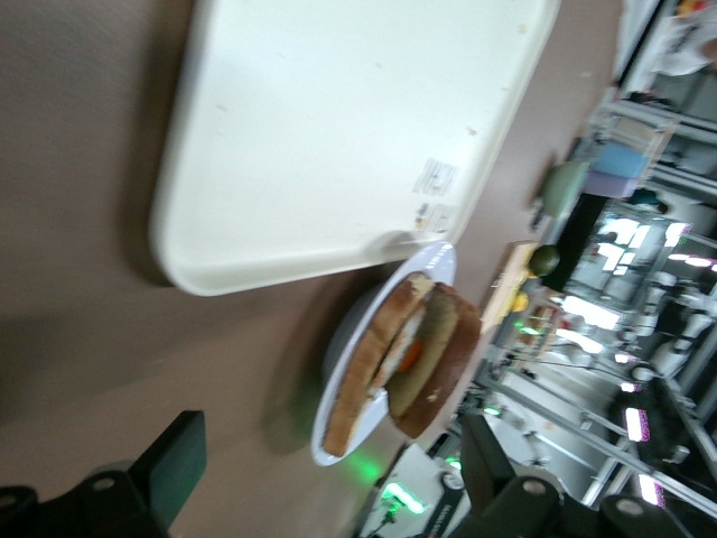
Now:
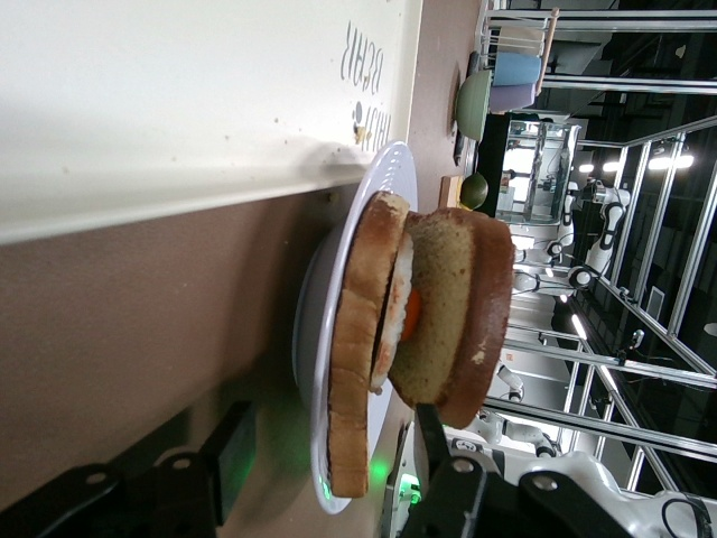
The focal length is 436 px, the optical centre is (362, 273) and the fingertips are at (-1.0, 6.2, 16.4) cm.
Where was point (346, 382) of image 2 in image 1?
[351, 384]
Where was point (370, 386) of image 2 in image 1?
[365, 392]
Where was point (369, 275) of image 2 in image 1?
[384, 326]
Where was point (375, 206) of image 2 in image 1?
[404, 285]
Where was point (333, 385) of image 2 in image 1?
[344, 383]
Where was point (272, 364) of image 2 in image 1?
[311, 359]
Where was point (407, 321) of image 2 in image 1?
[405, 360]
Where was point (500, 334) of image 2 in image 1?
[448, 390]
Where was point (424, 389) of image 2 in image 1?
[399, 406]
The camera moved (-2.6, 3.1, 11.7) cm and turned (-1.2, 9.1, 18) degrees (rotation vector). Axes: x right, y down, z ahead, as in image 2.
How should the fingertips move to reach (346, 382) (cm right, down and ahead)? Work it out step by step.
Same point in image 1: (351, 384)
Lens distortion: small
With the camera's turn undone = (351, 384) rotated by (1.2, -9.1, -18) degrees = (316, 384)
Shift in x = 316 − 346 = -30 px
Pixels from centre = 316 − 362 = -46 px
Depth = (focal length × move right − pixels from centre × move ahead) / shift = (436 × (-2.6) − (-46) × 11.7) / (-30) = (-1133.6 − (-538.2)) / (-30) = -595.4 / (-30) = 19.8 cm
Right of the camera = (x − centre x) × depth / focal length = (346 − 362) × 19.8 / 436 = -0.7 cm
Down from the camera = (y − centre y) × depth / focal length = (382 − 273) × 19.8 / 436 = 5.0 cm
Offset = (right, down, depth) − fingertips = (-0.7, 5.0, 19.8) − (-1.0, 6.2, 16.4) = (0.3, -1.2, 3.4) cm
Would the fingertips close on that exact spot? no
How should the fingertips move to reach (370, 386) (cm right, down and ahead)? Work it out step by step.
Same point in image 1: (365, 392)
Lens distortion: small
With the camera's turn undone = (365, 392) rotated by (1.2, -9.1, -18) degrees = (332, 387)
Shift in x = 332 − 370 = -38 px
Pixels from centre = 332 − 362 = -30 px
Depth = (focal length × move right − pixels from centre × move ahead) / shift = (436 × (-2.6) − (-30) × 11.7) / (-38) = (-1133.6 − (-351)) / (-38) = -782.6 / (-38) = 20.6 cm
Right of the camera = (x − centre x) × depth / focal length = (370 − 362) × 20.6 / 436 = 0.4 cm
Down from the camera = (y − centre y) × depth / focal length = (386 − 273) × 20.6 / 436 = 5.3 cm
Offset = (right, down, depth) − fingertips = (0.4, 5.3, 20.6) − (-1.0, 6.2, 16.4) = (1.4, -0.9, 4.2) cm
Would the fingertips close on that exact spot? no
